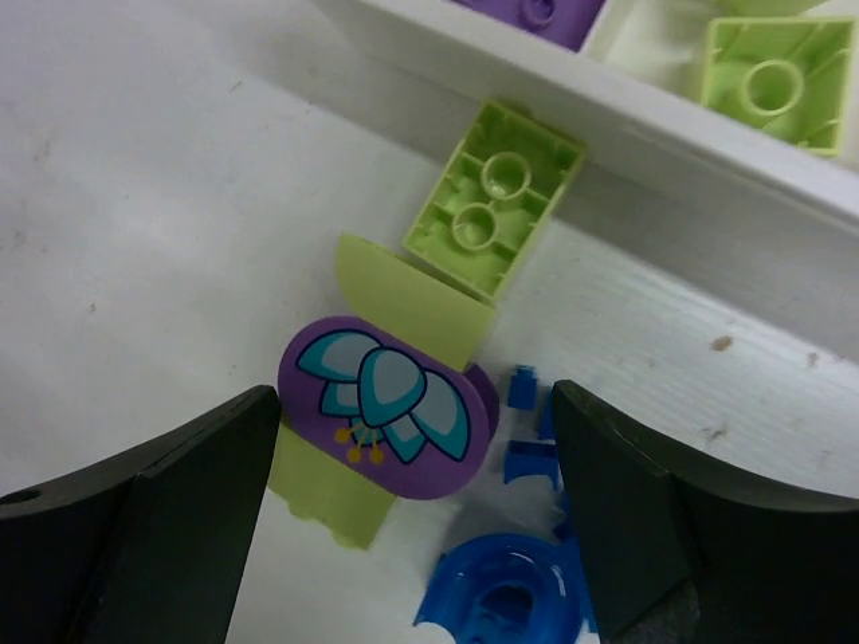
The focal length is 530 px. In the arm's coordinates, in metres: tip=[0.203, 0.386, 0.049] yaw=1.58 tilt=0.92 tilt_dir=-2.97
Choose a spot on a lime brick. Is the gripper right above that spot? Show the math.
Lime brick: pixel (490, 201)
Where the gripper would land: (413, 394)
Offset right in the picture ≈ 0.021 m
Offset up in the picture ≈ 0.054 m
Picture right, in the arm's axes = (cos(yaw), sin(yaw)) = (cos(1.58), sin(1.58)) = (-0.009, 1.000)
Picture up, in the arm's axes = (-sin(yaw), cos(yaw)) = (-1.000, -0.009)
Move = offset right × picture right + offset up × picture up = 0.021 × (-0.009, 1.000) + 0.054 × (-1.000, -0.009) = (-0.054, 0.021) m
Target = tip + move = (0.203, 0.386) + (-0.054, 0.021) = (0.149, 0.407) m
Distance to move = √((-0.054)² + 0.021²) = 0.058 m
Lined up (within 0.02 m)? 0.058 ≥ 0.02, so no
